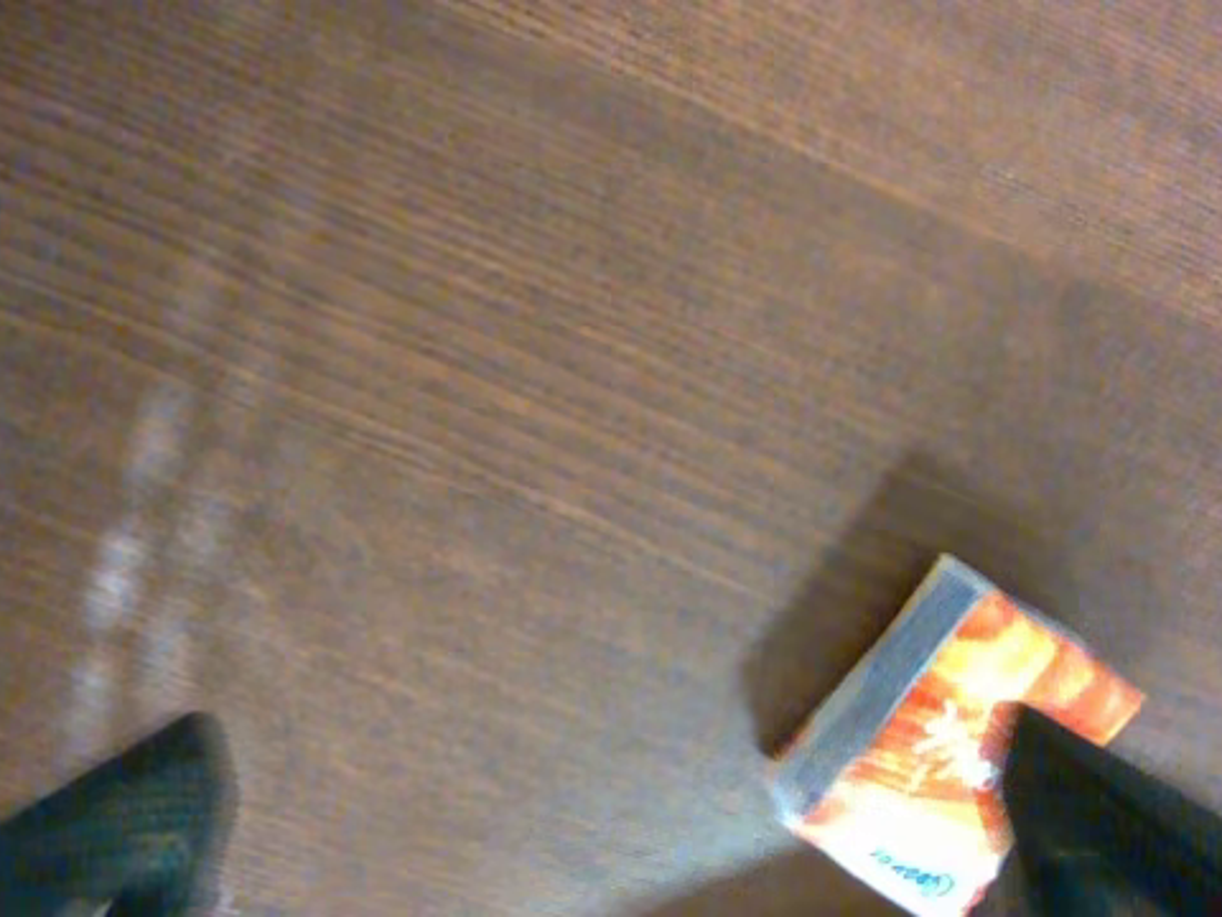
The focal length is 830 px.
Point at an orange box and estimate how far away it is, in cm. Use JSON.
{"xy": [884, 775], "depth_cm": 18.7}
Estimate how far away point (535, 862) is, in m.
0.22
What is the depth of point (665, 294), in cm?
20.0
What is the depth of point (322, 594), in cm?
21.1
